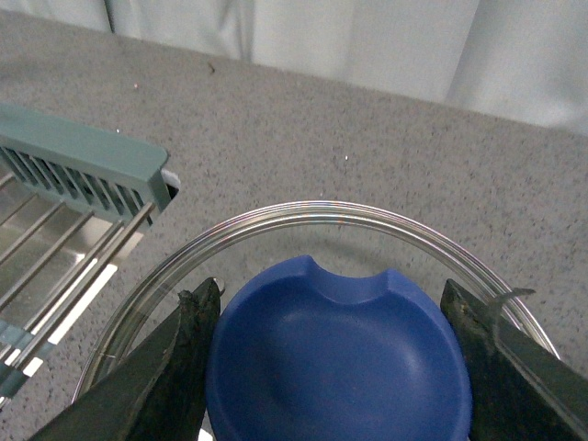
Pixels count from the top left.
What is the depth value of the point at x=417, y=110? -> 0.335 meters
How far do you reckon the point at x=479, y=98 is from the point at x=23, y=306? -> 0.424 meters
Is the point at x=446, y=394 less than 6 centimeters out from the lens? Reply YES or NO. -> NO
